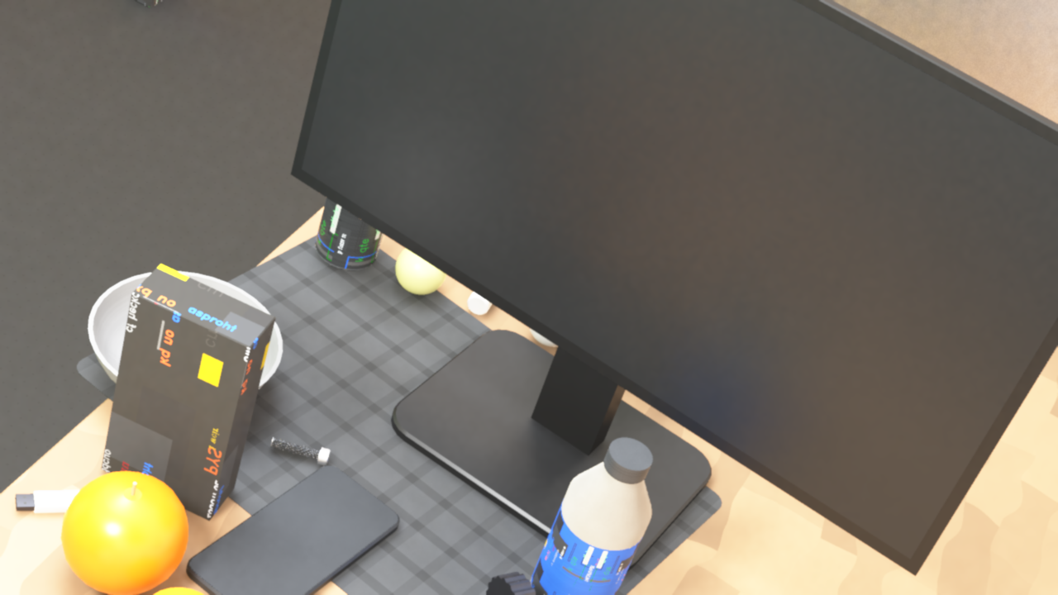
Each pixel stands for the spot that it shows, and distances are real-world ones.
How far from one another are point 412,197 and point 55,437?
53.08 inches

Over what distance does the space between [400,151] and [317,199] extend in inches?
70.99

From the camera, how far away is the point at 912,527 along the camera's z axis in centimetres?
122.4

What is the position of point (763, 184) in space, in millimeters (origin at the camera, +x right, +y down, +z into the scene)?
(154, -74, 1169)

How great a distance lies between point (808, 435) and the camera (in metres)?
1.238

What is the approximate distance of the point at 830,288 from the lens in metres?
1.177

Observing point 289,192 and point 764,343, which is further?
point 289,192

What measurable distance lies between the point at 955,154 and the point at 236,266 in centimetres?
196.9

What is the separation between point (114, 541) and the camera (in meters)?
1.115

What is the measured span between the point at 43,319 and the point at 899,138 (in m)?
1.869

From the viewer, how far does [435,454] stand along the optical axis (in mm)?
1328

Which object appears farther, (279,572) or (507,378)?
(507,378)

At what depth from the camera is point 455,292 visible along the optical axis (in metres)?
1.496

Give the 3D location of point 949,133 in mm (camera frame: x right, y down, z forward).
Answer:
(257, -100, 1083)

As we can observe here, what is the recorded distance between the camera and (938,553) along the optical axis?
1412 mm

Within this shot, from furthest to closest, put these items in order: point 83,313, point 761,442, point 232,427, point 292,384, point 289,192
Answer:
point 289,192 → point 83,313 → point 292,384 → point 761,442 → point 232,427

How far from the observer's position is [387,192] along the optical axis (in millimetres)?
1350
